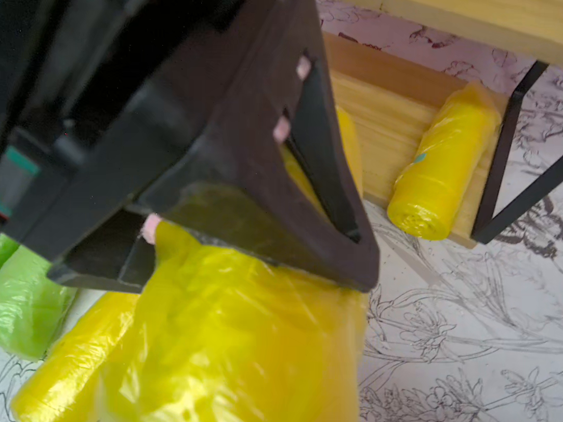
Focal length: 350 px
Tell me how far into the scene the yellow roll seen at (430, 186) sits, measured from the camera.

The z-distance from the camera to the yellow roll seen at (430, 186) is 0.292 meters.

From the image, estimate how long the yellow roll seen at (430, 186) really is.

The true length of the yellow roll seen at (430, 186), not its pixel size, is 0.154 meters.

